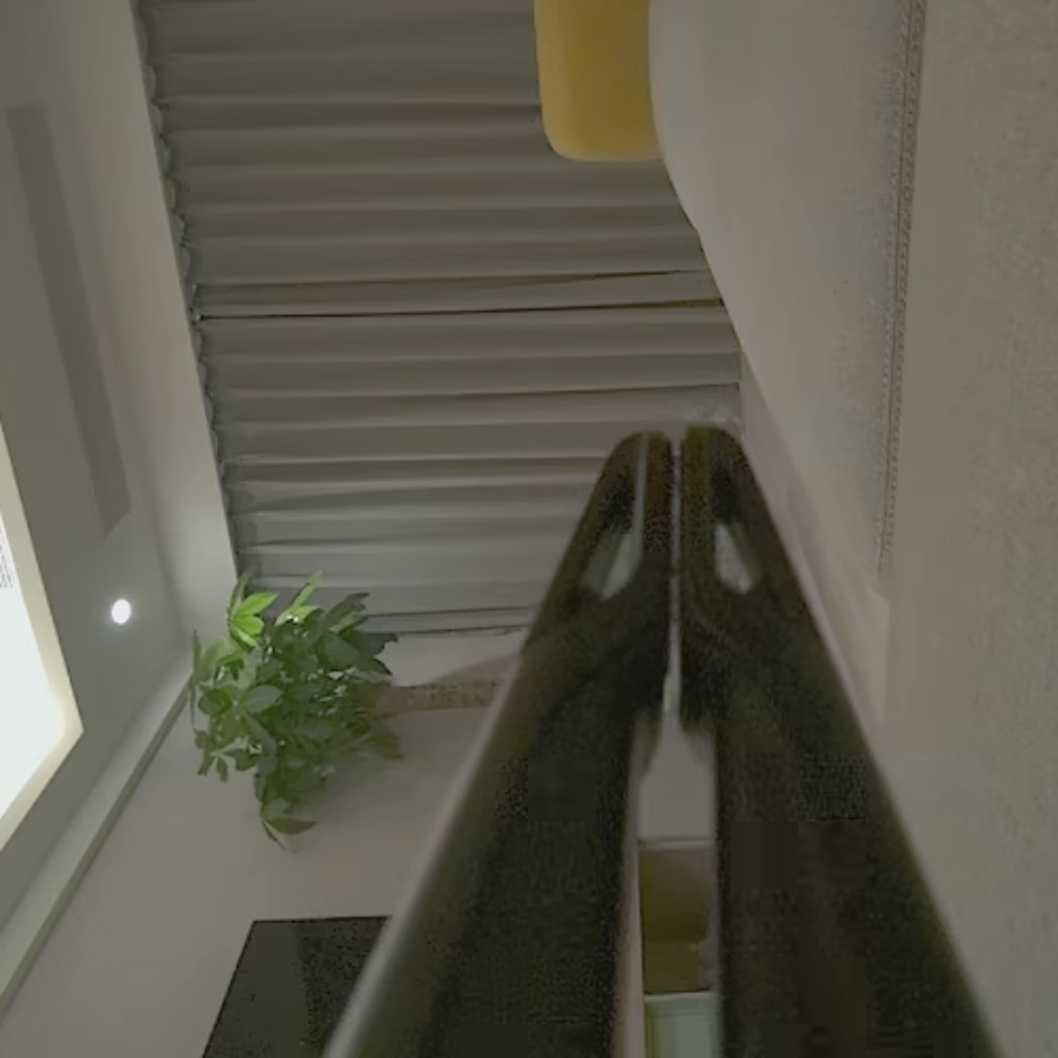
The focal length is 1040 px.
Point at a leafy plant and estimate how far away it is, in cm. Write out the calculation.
Location: (292, 674)
Edges: (284, 608), (302, 831)
Span in pixels = √((302 − 284)² + (831 − 608)²) = 224 px
Real span ≈ 74.2 cm
Depth = focal length × real span / span in pixels = 1040 × 74.2 / 224 = 344.5 cm
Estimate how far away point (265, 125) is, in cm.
375.7
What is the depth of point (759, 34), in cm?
85.3
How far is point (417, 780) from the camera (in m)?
3.592
